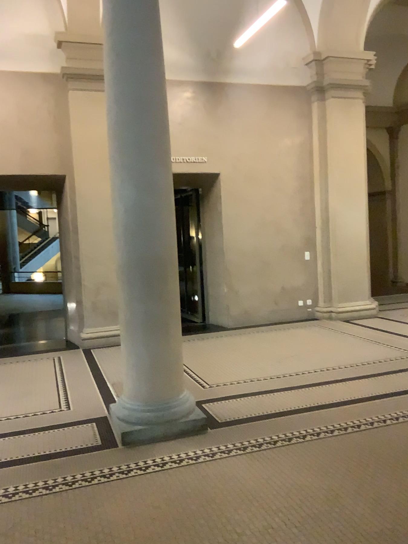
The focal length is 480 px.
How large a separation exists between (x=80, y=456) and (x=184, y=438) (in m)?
0.79

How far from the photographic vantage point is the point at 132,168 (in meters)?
3.83

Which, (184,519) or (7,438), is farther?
(7,438)

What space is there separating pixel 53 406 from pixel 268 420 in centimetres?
208

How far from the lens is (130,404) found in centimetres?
400

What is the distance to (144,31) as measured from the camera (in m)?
3.82

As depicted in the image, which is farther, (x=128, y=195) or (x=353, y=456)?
(x=128, y=195)

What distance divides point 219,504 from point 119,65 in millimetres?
3173

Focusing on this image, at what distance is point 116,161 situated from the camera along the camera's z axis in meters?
3.75

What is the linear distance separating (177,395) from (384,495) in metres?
1.79

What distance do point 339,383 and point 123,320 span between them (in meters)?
2.19

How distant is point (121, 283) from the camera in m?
3.91

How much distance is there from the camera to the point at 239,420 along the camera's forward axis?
4105 mm

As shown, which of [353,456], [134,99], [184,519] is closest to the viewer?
[184,519]

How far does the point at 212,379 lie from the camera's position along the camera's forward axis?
194 inches

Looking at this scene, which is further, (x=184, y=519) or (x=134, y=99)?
(x=134, y=99)

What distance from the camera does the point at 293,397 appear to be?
4496mm

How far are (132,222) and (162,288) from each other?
596mm

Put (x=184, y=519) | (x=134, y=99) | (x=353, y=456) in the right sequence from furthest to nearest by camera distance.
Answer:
1. (x=134, y=99)
2. (x=353, y=456)
3. (x=184, y=519)

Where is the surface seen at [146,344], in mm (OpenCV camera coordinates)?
(-474, 600, 3980)

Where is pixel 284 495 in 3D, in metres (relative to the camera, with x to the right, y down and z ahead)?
(0.48, 1.33, 2.92)

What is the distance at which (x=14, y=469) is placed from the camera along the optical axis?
339cm

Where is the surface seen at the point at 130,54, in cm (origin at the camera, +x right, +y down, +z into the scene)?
(-58, -172, 377)
